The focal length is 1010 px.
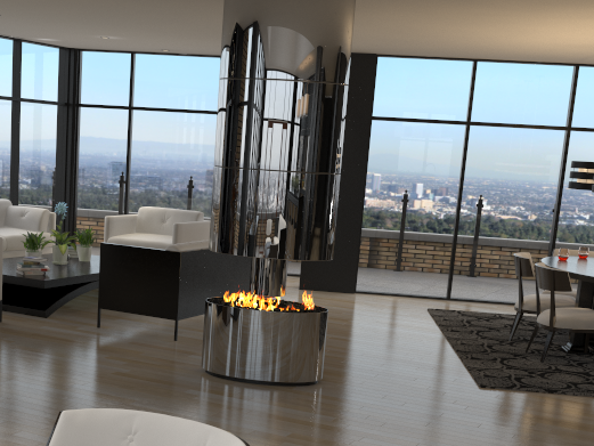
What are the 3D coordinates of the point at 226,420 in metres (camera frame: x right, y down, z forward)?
(-0.42, 1.19, 6.01)

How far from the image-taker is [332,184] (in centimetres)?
702

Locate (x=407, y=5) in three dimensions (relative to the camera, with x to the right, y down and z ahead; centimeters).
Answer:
(81, -161, 796)

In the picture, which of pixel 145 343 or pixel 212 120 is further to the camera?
pixel 212 120

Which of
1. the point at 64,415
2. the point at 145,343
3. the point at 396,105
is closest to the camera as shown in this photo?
the point at 64,415

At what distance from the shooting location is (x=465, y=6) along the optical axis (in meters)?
7.89

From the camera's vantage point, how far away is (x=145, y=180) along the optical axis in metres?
13.4

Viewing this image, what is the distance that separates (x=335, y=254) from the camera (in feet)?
39.5

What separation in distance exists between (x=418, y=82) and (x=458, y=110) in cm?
55

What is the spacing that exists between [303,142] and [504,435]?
2.31 m

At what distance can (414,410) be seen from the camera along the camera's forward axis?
21.9ft

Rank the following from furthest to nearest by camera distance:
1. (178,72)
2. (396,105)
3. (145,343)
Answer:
(178,72) > (396,105) > (145,343)

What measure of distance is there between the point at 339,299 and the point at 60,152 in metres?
4.36

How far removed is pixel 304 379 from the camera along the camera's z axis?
7056 mm

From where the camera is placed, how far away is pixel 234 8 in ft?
22.9

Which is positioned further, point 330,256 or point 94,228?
point 94,228

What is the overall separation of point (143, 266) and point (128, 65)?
5448 millimetres

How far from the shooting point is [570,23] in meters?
8.56

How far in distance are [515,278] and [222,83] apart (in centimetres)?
609

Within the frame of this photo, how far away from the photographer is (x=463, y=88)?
39.2 feet

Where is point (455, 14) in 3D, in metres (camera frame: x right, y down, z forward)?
(1.22, -1.60, 8.34)

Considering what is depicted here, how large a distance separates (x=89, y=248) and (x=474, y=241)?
4527 millimetres
